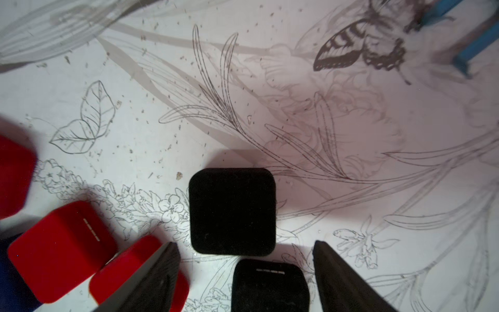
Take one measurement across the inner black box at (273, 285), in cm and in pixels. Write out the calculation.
True size ≈ 5.3 cm
Edge pixels: (232, 285), (307, 285)
Size in pixels = 307 - 232 = 75 px
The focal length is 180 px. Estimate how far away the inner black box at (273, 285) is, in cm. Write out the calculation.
Distance = focal length × true size / size in pixels = 180 × 5.3 / 75 = 12.7 cm
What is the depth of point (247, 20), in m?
0.127
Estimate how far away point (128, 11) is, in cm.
13.3
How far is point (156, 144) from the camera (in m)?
0.140
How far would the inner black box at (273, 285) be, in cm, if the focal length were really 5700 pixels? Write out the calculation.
Distance = focal length × true size / size in pixels = 5700 × 5.3 / 75 = 402.8 cm
